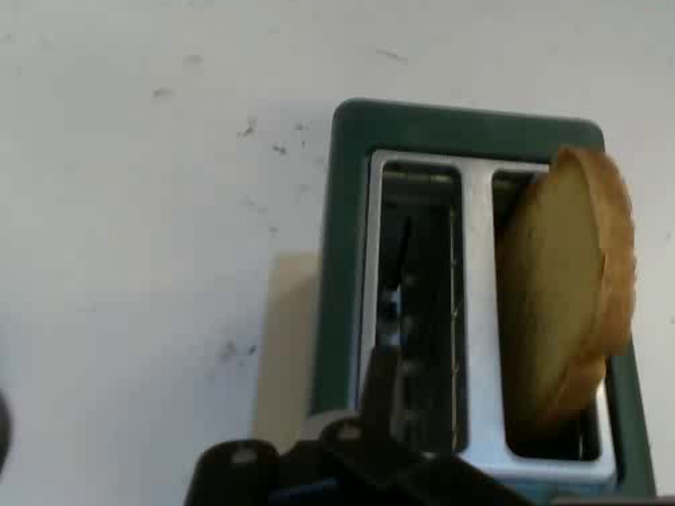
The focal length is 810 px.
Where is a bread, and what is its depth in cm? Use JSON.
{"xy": [572, 287], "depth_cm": 29.4}
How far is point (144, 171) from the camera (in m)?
0.512
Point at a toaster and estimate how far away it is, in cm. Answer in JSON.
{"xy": [346, 308], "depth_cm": 31.2}
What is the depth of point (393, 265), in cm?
40.9
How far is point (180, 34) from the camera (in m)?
0.578
